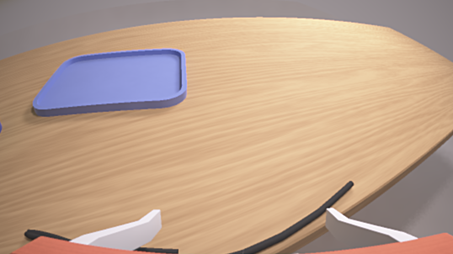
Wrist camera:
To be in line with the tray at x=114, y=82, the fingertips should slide 20 centimeters left.
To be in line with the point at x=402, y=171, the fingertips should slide 20 centimeters right.
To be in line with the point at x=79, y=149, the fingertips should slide 18 centimeters left.
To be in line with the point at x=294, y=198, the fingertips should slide 5 centimeters right.
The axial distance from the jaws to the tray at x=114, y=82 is 21 centimeters.
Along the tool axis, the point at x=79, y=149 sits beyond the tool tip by 10 centimeters.
